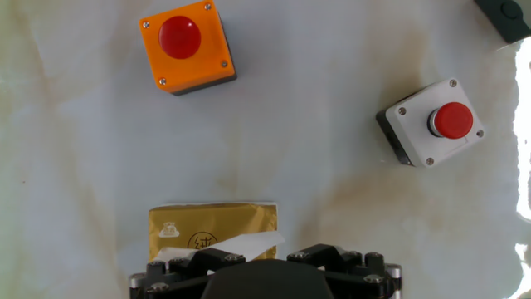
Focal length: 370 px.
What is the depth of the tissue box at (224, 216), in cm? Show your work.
Actual size ≈ 13.7 cm
Edges: (149, 234), (275, 205)
Size in the image = √((275 - 149)² + (234 - 205)²) = 129 px
Distance = focal length × actual size / size in the image = 370 × 13.7 / 129 = 39.3 cm
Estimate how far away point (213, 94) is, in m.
0.446
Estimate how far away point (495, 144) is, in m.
0.451
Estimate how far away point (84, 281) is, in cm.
44.8
